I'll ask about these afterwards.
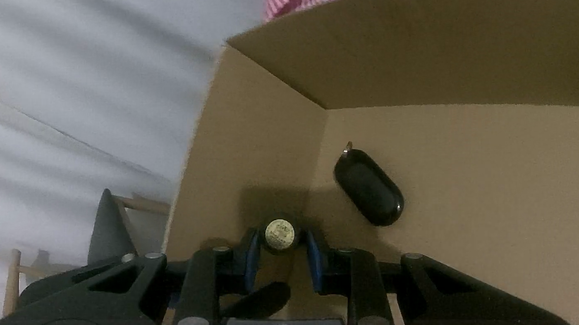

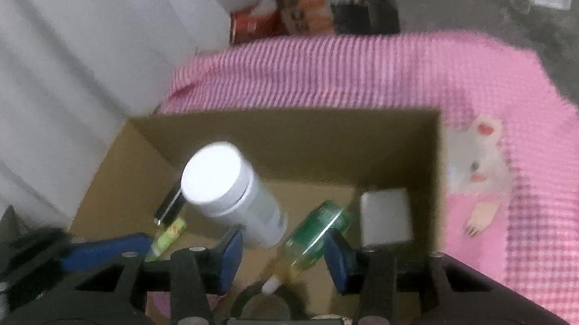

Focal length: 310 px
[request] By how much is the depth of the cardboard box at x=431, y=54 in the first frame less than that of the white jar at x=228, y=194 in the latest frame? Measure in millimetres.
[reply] 68 mm
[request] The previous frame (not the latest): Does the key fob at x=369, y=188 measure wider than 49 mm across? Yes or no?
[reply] no
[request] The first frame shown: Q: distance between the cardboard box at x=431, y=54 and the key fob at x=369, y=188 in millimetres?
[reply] 90 mm
